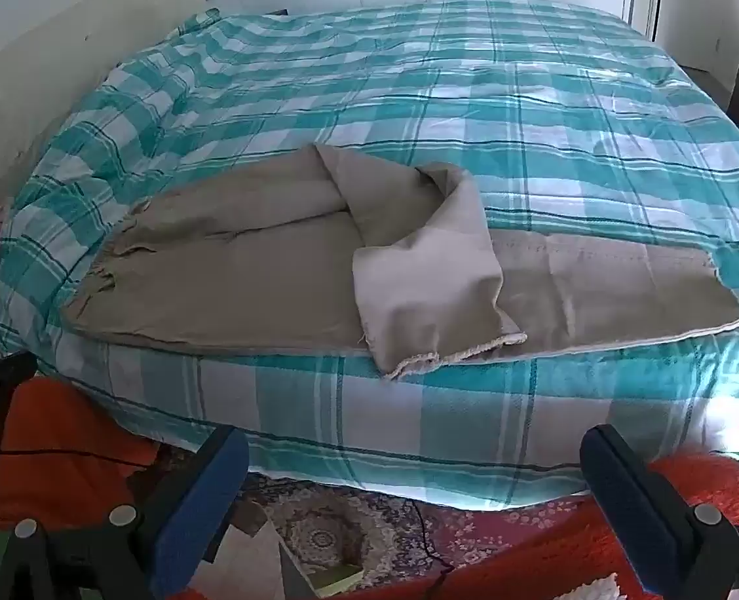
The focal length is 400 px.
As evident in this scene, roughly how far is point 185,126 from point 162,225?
483 mm

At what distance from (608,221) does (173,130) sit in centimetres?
103.1

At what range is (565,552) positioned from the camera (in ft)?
0.670

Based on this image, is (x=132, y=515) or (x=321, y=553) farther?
(x=321, y=553)

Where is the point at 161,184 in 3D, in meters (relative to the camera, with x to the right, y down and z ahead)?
(-0.460, -0.252, 0.784)

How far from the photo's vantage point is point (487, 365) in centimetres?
35.3

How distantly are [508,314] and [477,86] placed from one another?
0.616 meters

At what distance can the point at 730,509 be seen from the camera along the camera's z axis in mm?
193

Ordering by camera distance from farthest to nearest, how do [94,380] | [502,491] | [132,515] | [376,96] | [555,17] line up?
[555,17] → [376,96] → [94,380] → [502,491] → [132,515]

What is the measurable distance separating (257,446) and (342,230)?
296 millimetres

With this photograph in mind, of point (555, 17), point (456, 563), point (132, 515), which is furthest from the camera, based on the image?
point (555, 17)

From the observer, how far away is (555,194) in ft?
1.718

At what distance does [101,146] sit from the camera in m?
0.757

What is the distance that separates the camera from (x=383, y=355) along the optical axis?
0.361m

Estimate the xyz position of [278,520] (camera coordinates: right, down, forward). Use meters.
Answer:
(-0.206, 0.465, 0.762)

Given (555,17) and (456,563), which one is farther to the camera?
(555,17)

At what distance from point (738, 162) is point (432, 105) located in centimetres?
60.8

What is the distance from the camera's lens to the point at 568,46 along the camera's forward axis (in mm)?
886

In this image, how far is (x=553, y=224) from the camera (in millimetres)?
487

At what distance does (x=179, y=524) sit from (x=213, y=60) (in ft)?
4.917

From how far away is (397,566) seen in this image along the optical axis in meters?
0.667

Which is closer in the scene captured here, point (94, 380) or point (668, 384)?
point (668, 384)

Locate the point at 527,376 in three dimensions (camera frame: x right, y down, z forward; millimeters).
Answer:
(142, 70, 344)
